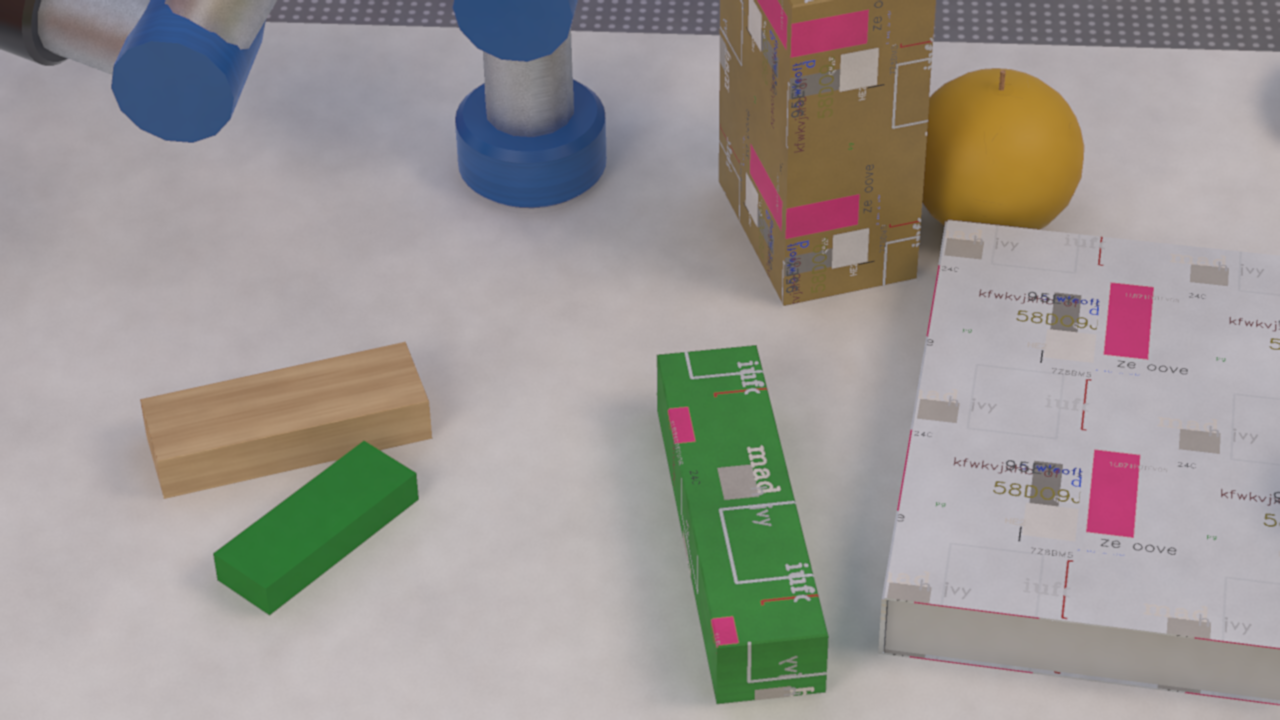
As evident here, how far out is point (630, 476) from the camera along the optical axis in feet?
4.077

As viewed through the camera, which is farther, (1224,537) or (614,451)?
(614,451)

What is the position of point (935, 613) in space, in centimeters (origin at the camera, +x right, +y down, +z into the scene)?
(11.9, 10.2, 114.4)

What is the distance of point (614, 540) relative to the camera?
1.213 m

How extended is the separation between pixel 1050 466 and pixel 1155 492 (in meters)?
0.045

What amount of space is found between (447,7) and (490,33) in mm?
1856

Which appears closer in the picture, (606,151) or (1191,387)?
(1191,387)

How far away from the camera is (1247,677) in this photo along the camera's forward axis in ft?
3.723

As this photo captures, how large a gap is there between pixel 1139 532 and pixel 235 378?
0.402 meters

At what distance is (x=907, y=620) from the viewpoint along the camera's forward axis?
3.771ft

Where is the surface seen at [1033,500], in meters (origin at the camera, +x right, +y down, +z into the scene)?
(0.164, 0.059, 1.181)

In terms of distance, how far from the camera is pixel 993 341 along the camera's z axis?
49.44 inches

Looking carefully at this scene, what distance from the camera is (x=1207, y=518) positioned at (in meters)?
1.172

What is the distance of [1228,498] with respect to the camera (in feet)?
3.872

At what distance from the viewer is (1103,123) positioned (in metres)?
1.429

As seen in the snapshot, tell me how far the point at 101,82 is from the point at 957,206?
1.497ft

